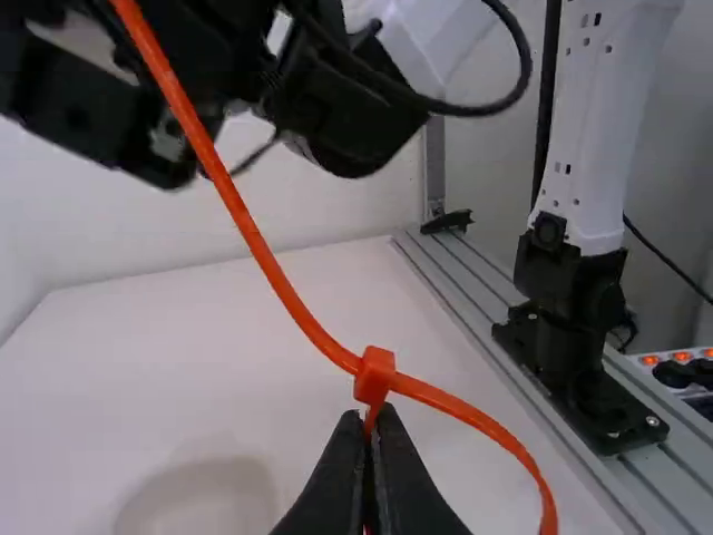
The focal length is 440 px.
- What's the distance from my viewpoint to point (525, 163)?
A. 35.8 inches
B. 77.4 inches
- A
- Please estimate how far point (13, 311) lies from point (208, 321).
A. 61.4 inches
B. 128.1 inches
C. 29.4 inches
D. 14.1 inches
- D
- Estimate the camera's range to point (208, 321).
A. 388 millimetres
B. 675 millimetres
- B
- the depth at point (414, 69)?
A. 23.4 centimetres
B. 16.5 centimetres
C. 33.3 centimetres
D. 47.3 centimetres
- A
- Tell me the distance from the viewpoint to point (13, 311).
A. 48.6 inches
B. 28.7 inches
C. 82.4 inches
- B
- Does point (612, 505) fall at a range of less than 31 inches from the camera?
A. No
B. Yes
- B
